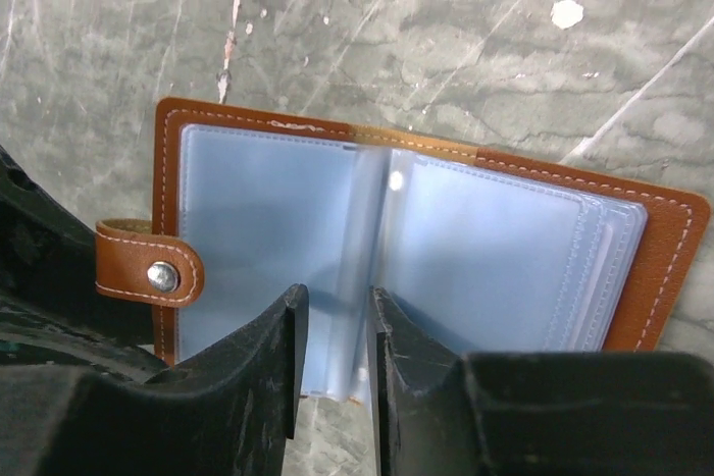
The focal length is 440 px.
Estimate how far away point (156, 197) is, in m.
0.136
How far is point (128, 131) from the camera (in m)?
0.221
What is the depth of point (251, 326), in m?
0.106
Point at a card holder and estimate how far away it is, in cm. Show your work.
Pixel: (527, 252)
Endpoints: (102, 222), (669, 313)
Size in pixels = sqrt((669 - 102)^2 + (313 - 222)^2) = 574 px
Physical size ≈ 16.6 cm
Distance from the camera = focal length * physical size / size in pixels = 440 * 16.6 / 574 = 12.7 cm
